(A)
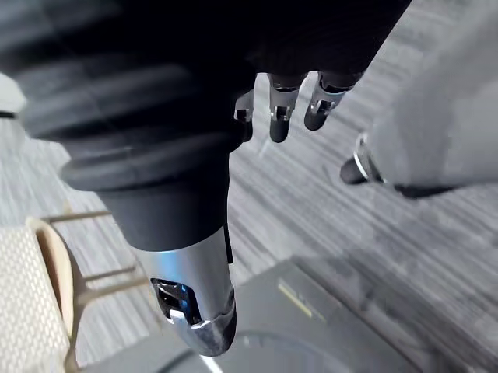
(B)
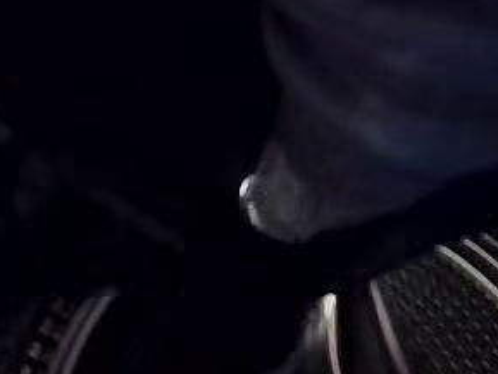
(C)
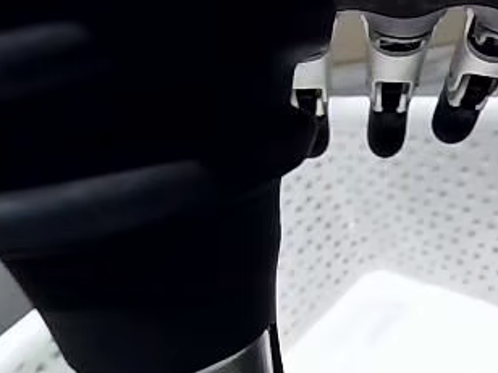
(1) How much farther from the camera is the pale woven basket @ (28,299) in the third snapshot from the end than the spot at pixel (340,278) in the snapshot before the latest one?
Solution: 39.5 centimeters
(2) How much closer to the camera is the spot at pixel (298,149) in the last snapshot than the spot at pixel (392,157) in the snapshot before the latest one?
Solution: 3.0 centimeters
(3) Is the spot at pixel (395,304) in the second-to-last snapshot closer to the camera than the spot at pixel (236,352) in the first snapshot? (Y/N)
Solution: N
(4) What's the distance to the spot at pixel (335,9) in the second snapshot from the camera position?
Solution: 7.2 centimeters
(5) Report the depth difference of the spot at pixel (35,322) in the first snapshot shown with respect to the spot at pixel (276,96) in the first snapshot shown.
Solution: 37.0 centimeters
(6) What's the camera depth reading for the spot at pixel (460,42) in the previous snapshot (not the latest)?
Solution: 7.1 centimeters
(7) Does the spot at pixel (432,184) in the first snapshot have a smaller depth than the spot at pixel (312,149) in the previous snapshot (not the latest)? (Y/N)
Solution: N
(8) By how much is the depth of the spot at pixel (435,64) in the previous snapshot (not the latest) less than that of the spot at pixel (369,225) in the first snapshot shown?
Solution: 47.1 centimeters
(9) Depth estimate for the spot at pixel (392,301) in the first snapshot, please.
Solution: 52.5 centimeters
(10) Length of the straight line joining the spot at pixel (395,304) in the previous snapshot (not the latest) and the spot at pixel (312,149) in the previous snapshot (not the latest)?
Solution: 45.0 centimeters
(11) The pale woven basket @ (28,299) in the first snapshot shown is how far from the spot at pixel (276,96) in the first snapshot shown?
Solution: 69.2 centimeters
